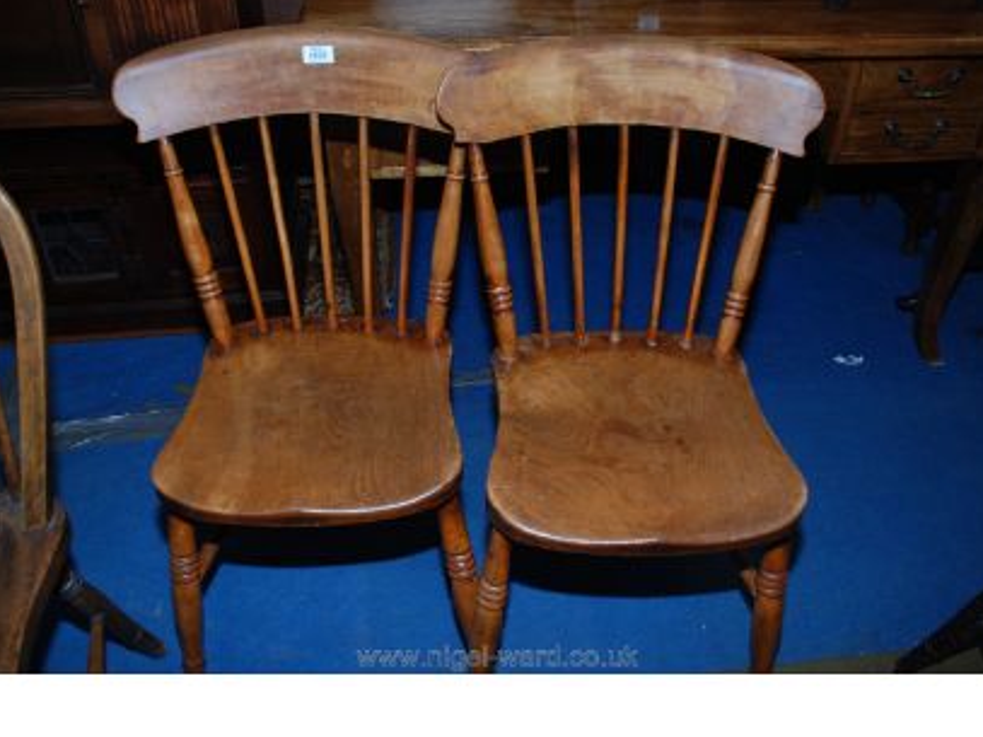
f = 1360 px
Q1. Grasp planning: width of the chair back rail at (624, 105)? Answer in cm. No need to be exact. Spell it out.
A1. Thirty-nine centimetres.

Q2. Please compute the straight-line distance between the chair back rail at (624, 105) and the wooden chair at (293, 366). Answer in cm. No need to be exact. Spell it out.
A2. Fifty centimetres.

